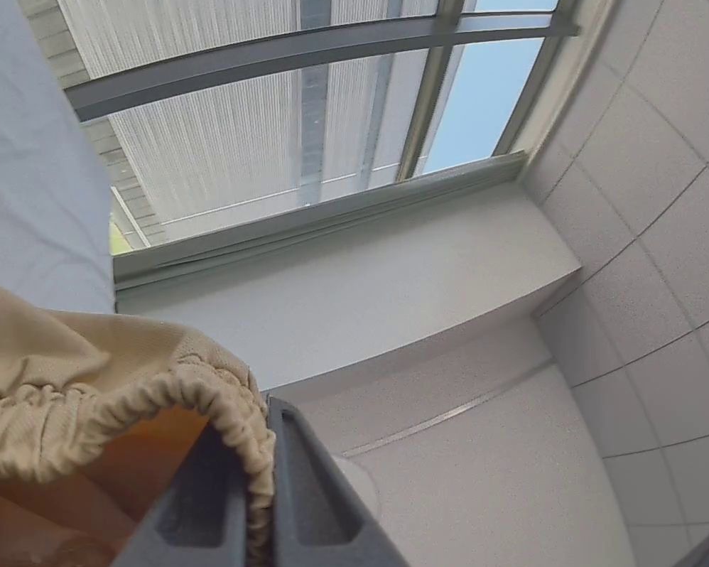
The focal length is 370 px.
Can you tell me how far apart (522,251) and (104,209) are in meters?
2.444

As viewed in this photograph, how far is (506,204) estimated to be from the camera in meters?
2.593

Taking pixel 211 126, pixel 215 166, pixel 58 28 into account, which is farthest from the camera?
pixel 215 166

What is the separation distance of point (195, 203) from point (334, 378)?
122.8 cm

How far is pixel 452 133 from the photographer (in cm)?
223.1

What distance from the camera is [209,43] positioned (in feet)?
3.665

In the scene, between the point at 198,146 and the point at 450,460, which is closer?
the point at 198,146

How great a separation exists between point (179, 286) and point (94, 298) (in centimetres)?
100.4

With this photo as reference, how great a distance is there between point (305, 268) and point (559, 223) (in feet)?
5.990

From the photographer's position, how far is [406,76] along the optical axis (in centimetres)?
164.2

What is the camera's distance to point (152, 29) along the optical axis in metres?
0.956

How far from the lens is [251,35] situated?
117.4 centimetres

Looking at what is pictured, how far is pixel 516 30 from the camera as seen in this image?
1572 millimetres

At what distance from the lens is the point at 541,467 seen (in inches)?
102.04

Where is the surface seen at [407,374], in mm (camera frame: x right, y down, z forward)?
(383, 638, 2679)

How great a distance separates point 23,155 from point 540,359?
10.997 ft

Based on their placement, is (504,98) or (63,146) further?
(504,98)

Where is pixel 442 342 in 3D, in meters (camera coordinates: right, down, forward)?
(0.554, 0.370, 2.390)

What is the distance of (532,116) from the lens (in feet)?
7.674

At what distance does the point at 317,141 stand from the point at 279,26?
634mm

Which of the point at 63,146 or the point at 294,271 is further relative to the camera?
the point at 294,271

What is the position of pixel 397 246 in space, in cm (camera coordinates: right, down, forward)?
(26.2, -21.6, 226.6)

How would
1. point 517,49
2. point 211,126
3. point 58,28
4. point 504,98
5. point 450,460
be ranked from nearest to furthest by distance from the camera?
point 58,28
point 211,126
point 517,49
point 504,98
point 450,460
